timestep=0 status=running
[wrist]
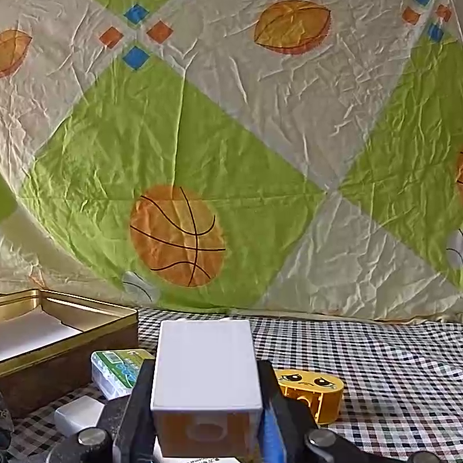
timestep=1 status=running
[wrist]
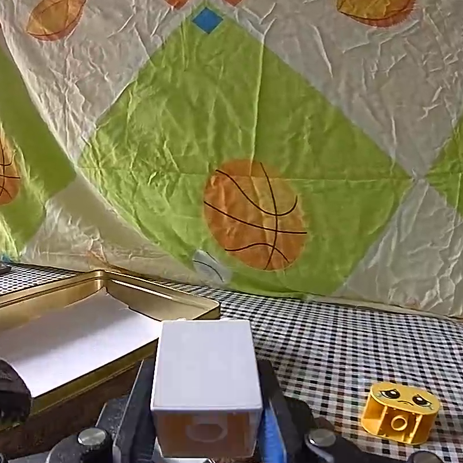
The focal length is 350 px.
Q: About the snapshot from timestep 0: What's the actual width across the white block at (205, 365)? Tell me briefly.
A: Maybe 0.030 metres.
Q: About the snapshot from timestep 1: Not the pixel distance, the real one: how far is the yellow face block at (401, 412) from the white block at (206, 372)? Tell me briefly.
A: That's roughly 0.205 metres.
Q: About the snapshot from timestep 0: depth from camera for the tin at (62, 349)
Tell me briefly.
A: Maybe 0.282 metres.
